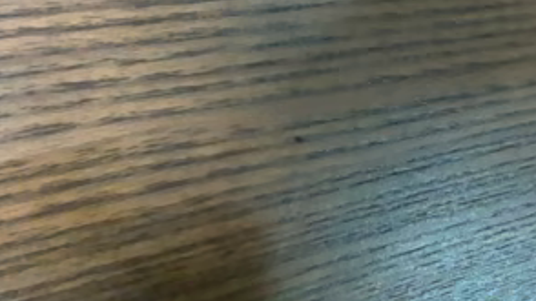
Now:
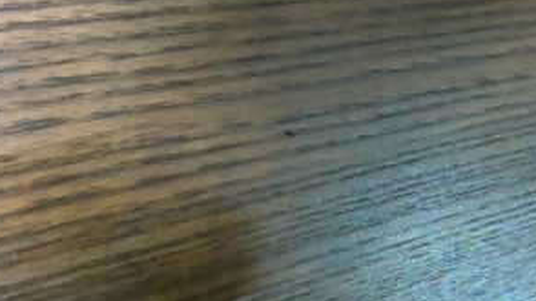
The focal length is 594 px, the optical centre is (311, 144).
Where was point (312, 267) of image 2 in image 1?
[322, 274]
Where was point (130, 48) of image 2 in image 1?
[139, 53]
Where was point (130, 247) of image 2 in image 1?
[138, 252]
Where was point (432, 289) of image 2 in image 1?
[444, 297]
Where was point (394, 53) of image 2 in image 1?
[405, 59]
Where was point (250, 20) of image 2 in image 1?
[259, 26]
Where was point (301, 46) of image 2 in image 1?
[311, 52]
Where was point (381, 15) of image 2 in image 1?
[392, 21]
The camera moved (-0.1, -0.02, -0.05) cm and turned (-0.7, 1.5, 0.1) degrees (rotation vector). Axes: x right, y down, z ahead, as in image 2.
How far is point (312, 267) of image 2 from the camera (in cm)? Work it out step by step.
In image 1: (322, 274)
Lens distortion: small
With the camera's turn undone = (322, 274) rotated by (0.7, -1.5, -0.1) degrees = (307, 266)
Parallax in x = 307 − 312 = -5 px, too small to triangulate
Estimated depth ≈ 10.9 cm
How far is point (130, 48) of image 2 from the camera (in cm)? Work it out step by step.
In image 1: (139, 53)
Lens distortion: small
With the camera's turn undone = (139, 53) rotated by (0.7, -1.5, -0.1) degrees = (121, 45)
Parallax in x = 121 − 130 = -9 px, too small to triangulate
Estimated depth ≈ 8.4 cm
